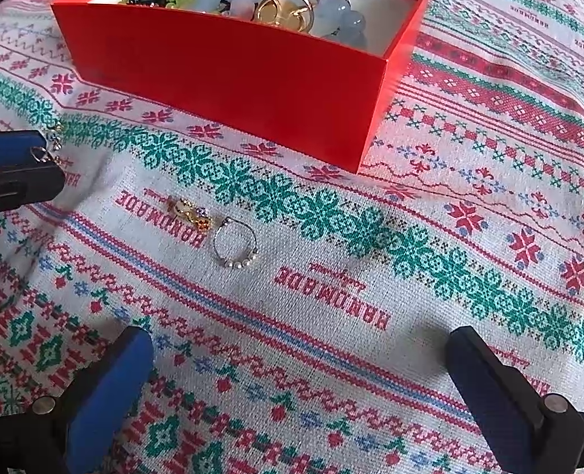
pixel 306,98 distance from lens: 121mm
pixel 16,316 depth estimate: 105mm
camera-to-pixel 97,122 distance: 148mm
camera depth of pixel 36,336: 103mm
